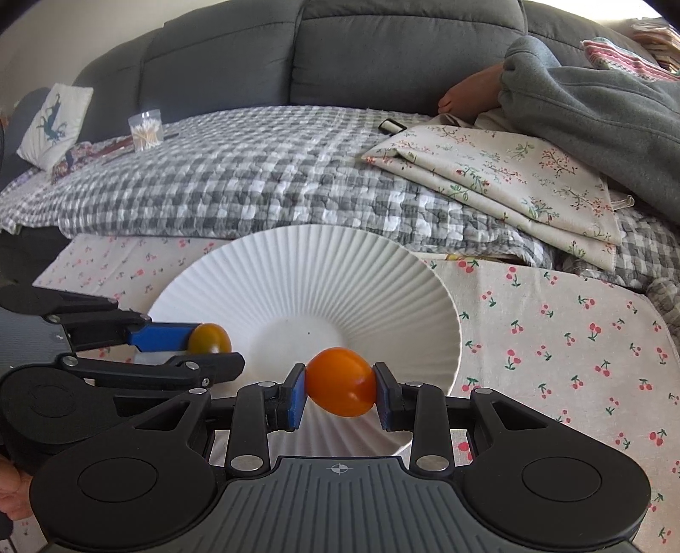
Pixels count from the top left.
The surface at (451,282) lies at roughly 10 inches from the camera.
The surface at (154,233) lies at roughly 14 inches from the camera.
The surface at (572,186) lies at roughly 12 inches from the camera.
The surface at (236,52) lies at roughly 26 inches from the camera.
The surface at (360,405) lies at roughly 5 inches from the camera.
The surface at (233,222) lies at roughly 13 inches from the camera.
